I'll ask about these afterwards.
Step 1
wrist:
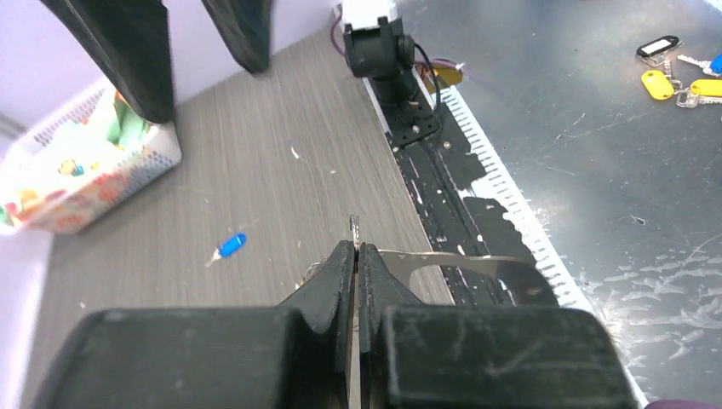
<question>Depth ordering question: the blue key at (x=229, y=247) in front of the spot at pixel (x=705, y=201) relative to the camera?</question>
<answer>no</answer>
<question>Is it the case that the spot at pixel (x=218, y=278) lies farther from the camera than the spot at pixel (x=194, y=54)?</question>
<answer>no</answer>
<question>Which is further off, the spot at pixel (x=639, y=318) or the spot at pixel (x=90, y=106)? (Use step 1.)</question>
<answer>the spot at pixel (x=90, y=106)</answer>
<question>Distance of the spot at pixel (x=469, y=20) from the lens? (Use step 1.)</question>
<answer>about 62.5 centimeters</answer>
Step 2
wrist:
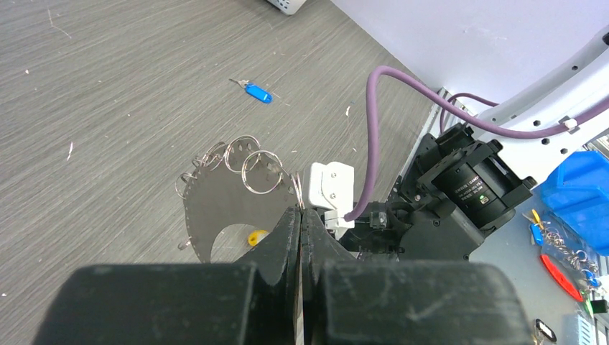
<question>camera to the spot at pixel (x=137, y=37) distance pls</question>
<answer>about 47.9 centimeters</answer>
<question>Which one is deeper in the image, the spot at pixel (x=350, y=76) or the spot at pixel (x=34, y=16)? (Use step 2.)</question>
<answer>the spot at pixel (x=350, y=76)</answer>
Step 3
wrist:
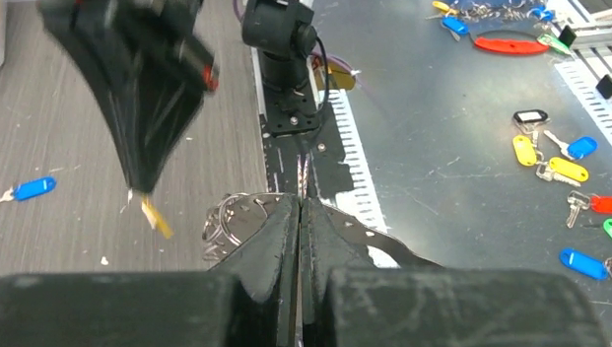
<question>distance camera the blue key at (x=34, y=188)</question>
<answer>about 52.3 centimeters</answer>
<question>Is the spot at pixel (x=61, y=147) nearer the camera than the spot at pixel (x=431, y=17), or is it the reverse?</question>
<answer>the spot at pixel (x=61, y=147)</answer>
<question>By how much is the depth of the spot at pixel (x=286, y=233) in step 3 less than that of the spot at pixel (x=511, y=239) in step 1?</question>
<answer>33.4 centimeters</answer>
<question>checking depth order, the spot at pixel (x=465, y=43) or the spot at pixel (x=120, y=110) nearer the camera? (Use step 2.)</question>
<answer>the spot at pixel (x=120, y=110)</answer>
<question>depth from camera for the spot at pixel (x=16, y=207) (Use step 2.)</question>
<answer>about 31.8 centimeters</answer>
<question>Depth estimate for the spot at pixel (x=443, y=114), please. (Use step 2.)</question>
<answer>about 73.5 centimeters</answer>
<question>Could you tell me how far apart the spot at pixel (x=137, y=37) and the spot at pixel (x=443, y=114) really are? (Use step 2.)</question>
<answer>about 64.8 centimeters</answer>
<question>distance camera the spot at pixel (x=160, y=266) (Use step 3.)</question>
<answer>about 47.5 centimeters</answer>
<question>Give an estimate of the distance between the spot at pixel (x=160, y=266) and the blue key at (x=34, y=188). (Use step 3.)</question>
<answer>about 19.9 centimeters</answer>
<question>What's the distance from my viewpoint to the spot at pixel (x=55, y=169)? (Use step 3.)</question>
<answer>about 54.2 centimeters</answer>
